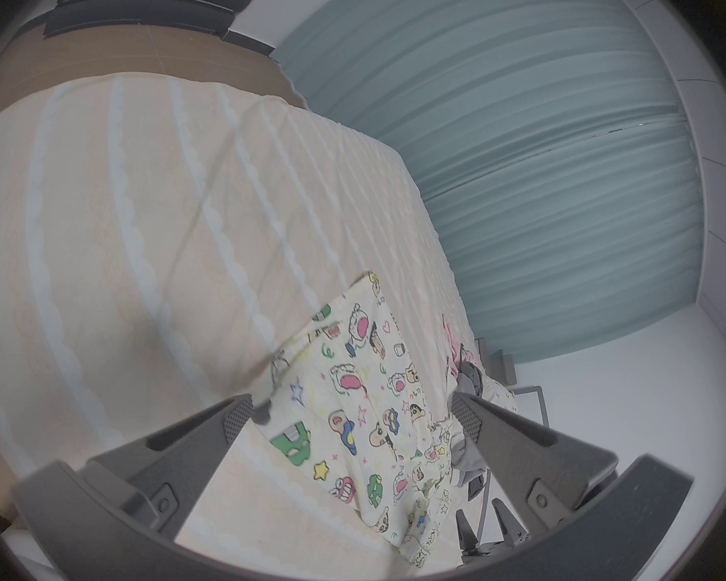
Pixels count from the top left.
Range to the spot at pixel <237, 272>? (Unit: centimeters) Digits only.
18.0

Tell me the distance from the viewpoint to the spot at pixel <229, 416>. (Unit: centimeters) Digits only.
6.8

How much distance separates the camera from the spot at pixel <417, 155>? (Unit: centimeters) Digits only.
120.9

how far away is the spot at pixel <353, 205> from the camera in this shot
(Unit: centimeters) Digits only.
41.9

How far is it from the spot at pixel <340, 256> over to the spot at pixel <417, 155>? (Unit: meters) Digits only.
1.255

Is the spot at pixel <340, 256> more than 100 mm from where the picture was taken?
yes

